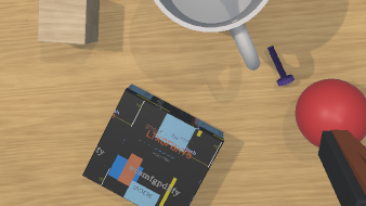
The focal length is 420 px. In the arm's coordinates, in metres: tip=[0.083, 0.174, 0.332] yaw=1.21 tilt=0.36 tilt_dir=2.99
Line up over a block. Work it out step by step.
Block: pixel (68, 19)
Where the gripper would land: (191, 52)
Error right in the picture ≈ -0.096 m
Error up in the picture ≈ 0.029 m
Picture right, in the arm's axes = (cos(yaw), sin(yaw)) = (cos(1.21), sin(1.21)) = (0.353, 0.936)
Picture up, in the arm's axes = (-sin(yaw), cos(yaw)) = (-0.936, 0.353)
Move = error right × picture right + error up × picture up = -0.096 × (0.353, 0.936) + 0.029 × (-0.936, 0.353) = (-0.061, -0.080) m
Target = tip + move = (0.083, 0.174) + (-0.061, -0.080) = (0.022, 0.094) m
Length of the move = √((-0.061)² + (-0.080)²) = 0.101 m
Lined up already (within 0.02 m)? 0.101 ≥ 0.02, so no
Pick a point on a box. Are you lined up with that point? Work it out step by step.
Box: pixel (154, 154)
Where the gripper would land: (191, 52)
Error right in the picture ≈ -0.028 m
Error up in the picture ≈ -0.083 m
Picture right, in the arm's axes = (cos(yaw), sin(yaw)) = (cos(1.21), sin(1.21)) = (0.353, 0.936)
Picture up, in the arm's axes = (-sin(yaw), cos(yaw)) = (-0.936, 0.353)
Move = error right × picture right + error up × picture up = -0.028 × (0.353, 0.936) + (-0.083) × (-0.936, 0.353) = (0.068, -0.056) m
Target = tip + move = (0.083, 0.174) + (0.068, -0.056) = (0.151, 0.118) m
Length of the move = √(0.068² + (-0.056)²) = 0.088 m
Lined up (within 0.02 m)? 0.088 ≥ 0.02, so no
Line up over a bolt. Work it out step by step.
Bolt: pixel (279, 67)
Where the gripper would land: (191, 52)
Error right in the picture ≈ 0.075 m
Error up in the picture ≈ -0.012 m
Picture right, in the arm's axes = (cos(yaw), sin(yaw)) = (cos(1.21), sin(1.21)) = (0.353, 0.936)
Picture up, in the arm's axes = (-sin(yaw), cos(yaw)) = (-0.936, 0.353)
Move = error right × picture right + error up × picture up = 0.075 × (0.353, 0.936) + (-0.012) × (-0.936, 0.353) = (0.038, 0.066) m
Target = tip + move = (0.083, 0.174) + (0.038, 0.066) = (0.121, 0.240) m
Length of the move = √(0.038² + 0.066²) = 0.076 m
Lined up already (within 0.02 m)? 0.076 ≥ 0.02, so no
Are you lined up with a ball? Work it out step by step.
Ball: pixel (333, 110)
Where the gripper would land: (191, 52)
Error right in the picture ≈ 0.108 m
Error up in the picture ≈ -0.036 m
Picture right, in the arm's axes = (cos(yaw), sin(yaw)) = (cos(1.21), sin(1.21)) = (0.353, 0.936)
Picture up, in the arm's axes = (-sin(yaw), cos(yaw)) = (-0.936, 0.353)
Move = error right × picture right + error up × picture up = 0.108 × (0.353, 0.936) + (-0.036) × (-0.936, 0.353) = (0.072, 0.088) m
Target = tip + move = (0.083, 0.174) + (0.072, 0.088) = (0.155, 0.262) m
Length of the move = √(0.072² + 0.088²) = 0.114 m
Lined up (within 0.02 m)? 0.114 ≥ 0.02, so no
